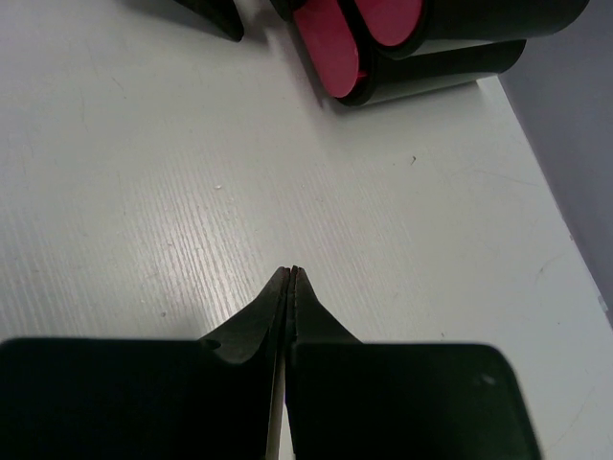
The spot at (507,169) lies at roughly 15 in from the camera.
Comparing the spot at (17,52) with the spot at (304,57), the nearer to the camera is the spot at (17,52).
The spot at (409,119) sits 14 in from the camera.
